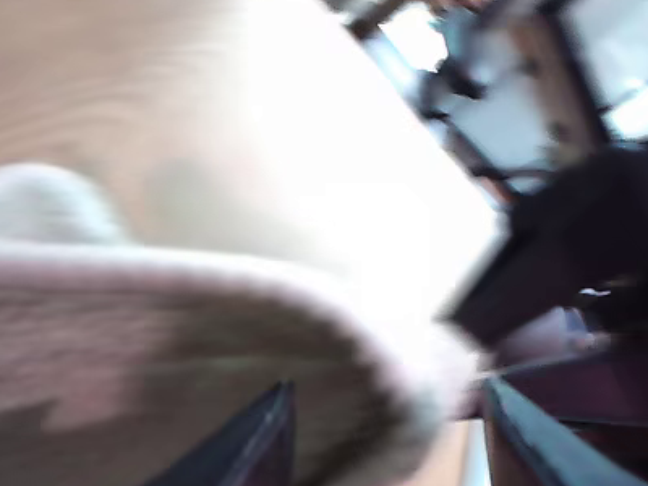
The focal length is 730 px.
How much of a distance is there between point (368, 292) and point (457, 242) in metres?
0.182

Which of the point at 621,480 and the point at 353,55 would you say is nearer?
the point at 621,480

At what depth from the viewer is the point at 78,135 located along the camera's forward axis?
1.178 ft

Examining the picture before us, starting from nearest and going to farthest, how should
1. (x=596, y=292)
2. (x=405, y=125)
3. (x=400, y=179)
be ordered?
(x=596, y=292)
(x=400, y=179)
(x=405, y=125)

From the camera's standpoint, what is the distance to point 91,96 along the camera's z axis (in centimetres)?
38.1

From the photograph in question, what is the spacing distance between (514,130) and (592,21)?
24.9 centimetres

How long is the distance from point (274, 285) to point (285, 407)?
0.026m

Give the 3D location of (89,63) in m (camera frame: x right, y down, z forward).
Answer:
(-0.123, -0.094, 0.394)

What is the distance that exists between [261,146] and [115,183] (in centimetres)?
13.7

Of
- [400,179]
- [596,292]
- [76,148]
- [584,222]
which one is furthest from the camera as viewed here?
[400,179]

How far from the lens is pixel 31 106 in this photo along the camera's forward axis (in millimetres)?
346

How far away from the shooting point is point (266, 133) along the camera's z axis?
1.611 feet

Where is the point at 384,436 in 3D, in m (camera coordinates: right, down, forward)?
(0.012, 0.037, 0.139)

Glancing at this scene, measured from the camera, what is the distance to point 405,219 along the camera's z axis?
583mm

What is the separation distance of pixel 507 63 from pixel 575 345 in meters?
1.276

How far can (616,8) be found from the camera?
1.339 metres

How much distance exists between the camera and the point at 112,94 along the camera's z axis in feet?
1.291

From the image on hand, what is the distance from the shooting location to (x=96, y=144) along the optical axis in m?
0.364

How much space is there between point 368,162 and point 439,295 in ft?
0.400

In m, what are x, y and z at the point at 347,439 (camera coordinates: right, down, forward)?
(0.005, 0.038, 0.142)

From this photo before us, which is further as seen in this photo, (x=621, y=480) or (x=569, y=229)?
(x=569, y=229)

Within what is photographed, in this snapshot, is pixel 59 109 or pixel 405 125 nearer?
pixel 59 109

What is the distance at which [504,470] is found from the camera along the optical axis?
11.4cm
